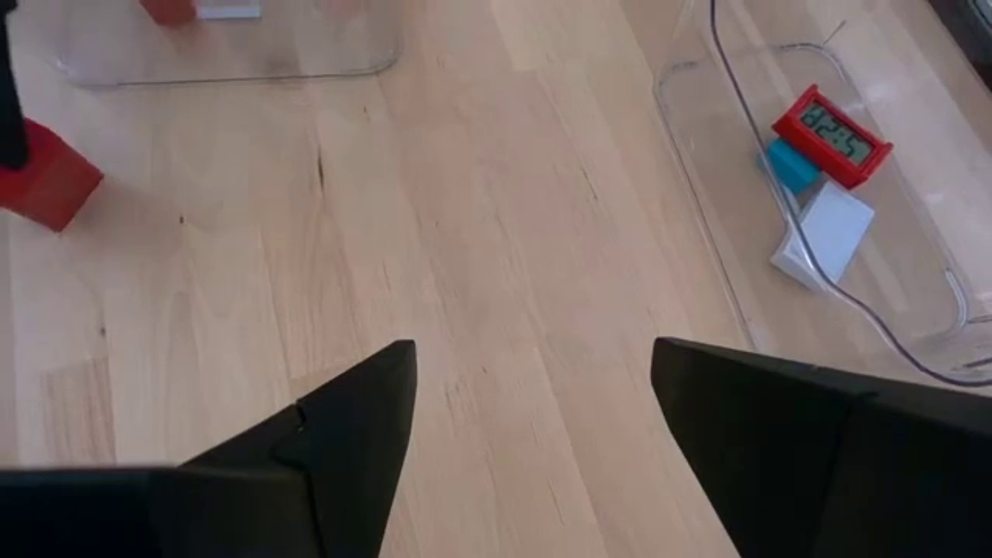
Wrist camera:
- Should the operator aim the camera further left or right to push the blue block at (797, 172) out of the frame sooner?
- Left
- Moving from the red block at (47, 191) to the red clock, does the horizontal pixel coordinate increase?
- Yes
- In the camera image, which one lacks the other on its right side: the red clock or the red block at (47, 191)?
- The red clock
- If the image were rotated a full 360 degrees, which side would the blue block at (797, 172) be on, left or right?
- Right
